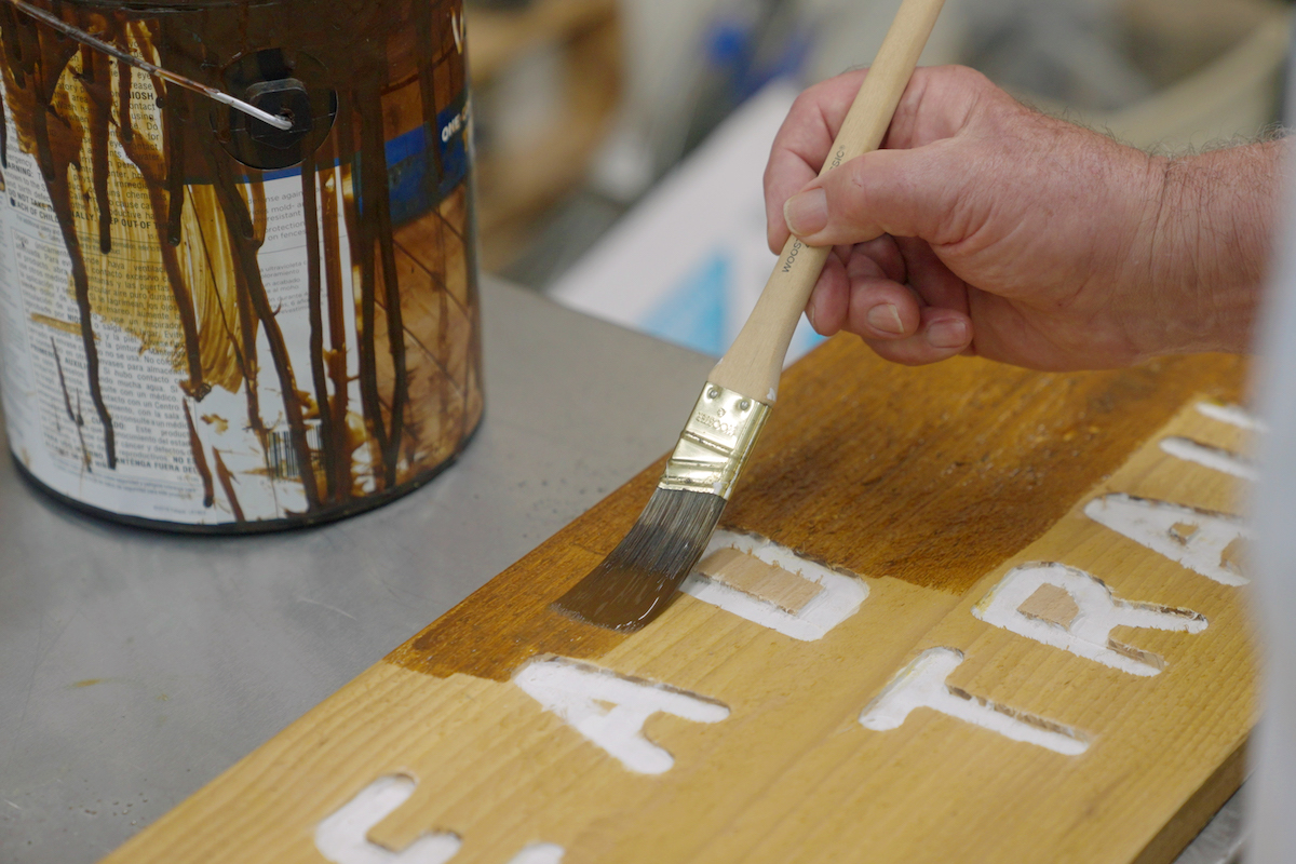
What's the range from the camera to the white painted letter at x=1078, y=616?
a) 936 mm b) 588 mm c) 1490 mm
b

